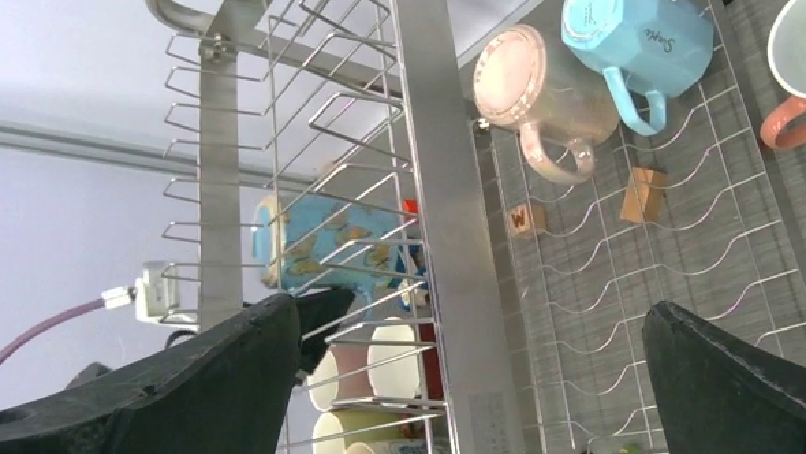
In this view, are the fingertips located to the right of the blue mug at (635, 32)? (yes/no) No.
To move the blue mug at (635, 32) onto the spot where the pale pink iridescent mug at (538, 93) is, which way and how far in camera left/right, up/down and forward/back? 6.6 cm left, 3.4 cm down and 4.5 cm forward.
